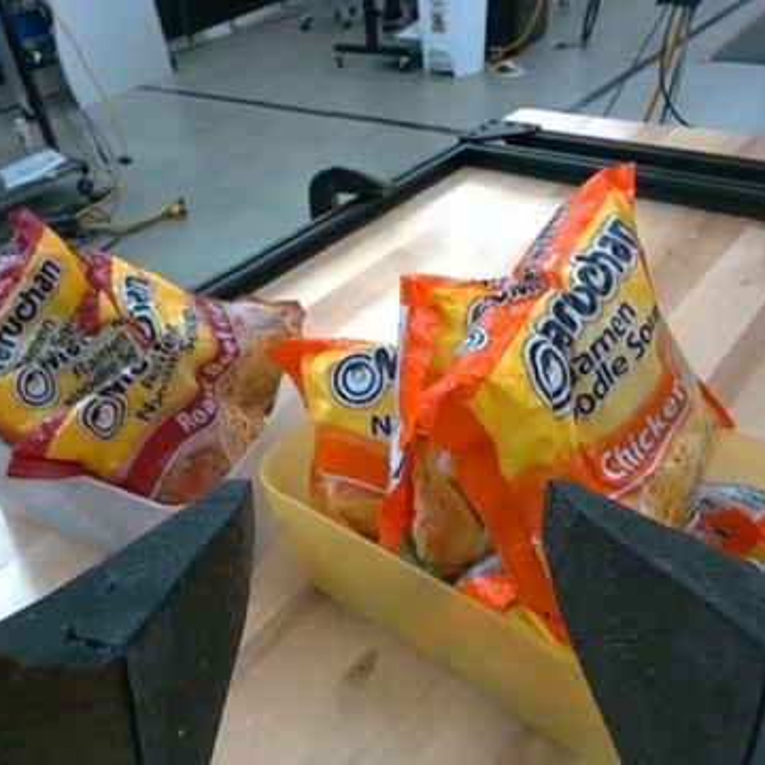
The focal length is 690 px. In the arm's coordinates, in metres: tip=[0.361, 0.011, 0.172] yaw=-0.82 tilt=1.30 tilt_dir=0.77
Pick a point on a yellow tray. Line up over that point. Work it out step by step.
Yellow tray: at (396, 619)
Going straight down, the gripper lands: below the image
Error right in the image ≈ 0.002 m
Error up in the image ≈ 0.093 m
Image right, in the arm's axes = (cos(yaw), sin(yaw)) = (cos(-0.82), sin(-0.82)) = (0.682, -0.731)
Image up, in the arm's axes = (-sin(yaw), cos(yaw)) = (0.731, 0.682)
Move = error right × image right + error up × image up = 0.002 × (0.682, -0.731) + 0.093 × (0.731, 0.682) = (0.069, 0.062) m
Target = tip + move = (0.361, 0.011) + (0.069, 0.062) = (0.430, 0.073) m
Distance to move = √(0.069² + 0.062²) = 0.093 m
Lined up before the move (within 0.02 m)? 0.093 ≥ 0.02, so no
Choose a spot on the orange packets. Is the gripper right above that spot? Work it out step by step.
Orange packets: at (545, 404)
Going straight down, the gripper lands: below the image
Error right in the image ≈ 0.041 m
Error up in the image ≈ 0.066 m
Image right, in the arm's axes = (cos(yaw), sin(yaw)) = (cos(-0.82), sin(-0.82)) = (0.682, -0.731)
Image up, in the arm's axes = (-sin(yaw), cos(yaw)) = (0.731, 0.682)
Move = error right × image right + error up × image up = 0.041 × (0.682, -0.731) + 0.066 × (0.731, 0.682) = (0.076, 0.015) m
Target = tip + move = (0.361, 0.011) + (0.076, 0.015) = (0.437, 0.026) m
Distance to move = √(0.076² + 0.015²) = 0.077 m
Lined up (within 0.02 m)? 0.077 ≥ 0.02, so no
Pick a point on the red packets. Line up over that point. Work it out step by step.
Red packets: at (88, 362)
Going straight down, the gripper lands: below the image
Error right in the image ≈ -0.144 m
Error up in the image ≈ 0.209 m
Image right, in the arm's axes = (cos(yaw), sin(yaw)) = (cos(-0.82), sin(-0.82)) = (0.682, -0.731)
Image up, in the arm's axes = (-sin(yaw), cos(yaw)) = (0.731, 0.682)
Move = error right × image right + error up × image up = -0.144 × (0.682, -0.731) + 0.209 × (0.731, 0.682) = (0.055, 0.248) m
Target = tip + move = (0.361, 0.011) + (0.055, 0.248) = (0.416, 0.259) m
Distance to move = √(0.055² + 0.248²) = 0.254 m
Lined up before the move (within 0.02 m)? 0.254 ≥ 0.02, so no
